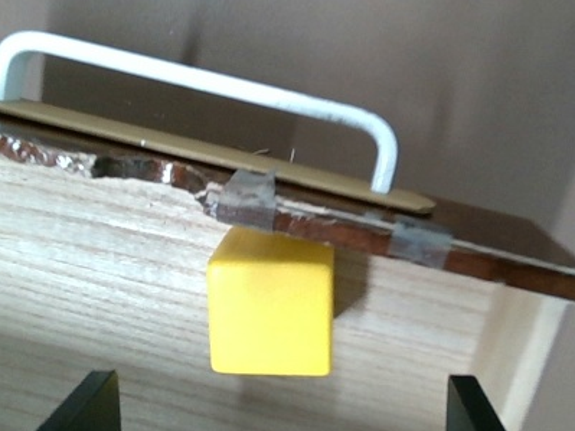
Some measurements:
### If a box is put right beside the yellow block located at (268, 280) on its left-hand side in the picture, is it horizontally closer to the white handle than the yellow block located at (268, 280) is?
[1] no
[2] yes
[2]

### Which side edge of the image is the yellow block located at (268, 280) not nearer to than the white handle, left or right?
[1] left
[2] right
[1]

